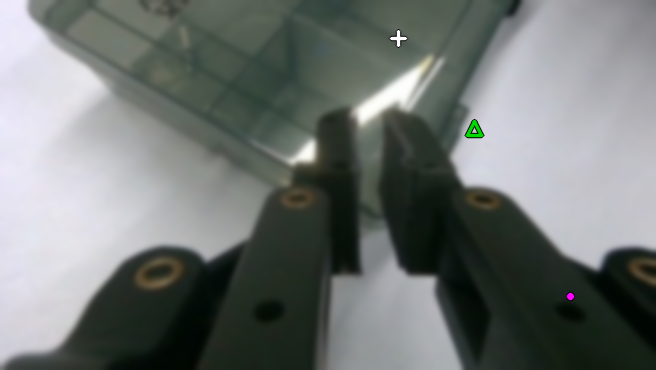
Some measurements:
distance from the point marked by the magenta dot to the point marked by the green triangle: 12.8 cm
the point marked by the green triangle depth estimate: 17.2 cm
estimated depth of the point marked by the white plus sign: 18.1 cm
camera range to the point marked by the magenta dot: 5.5 cm
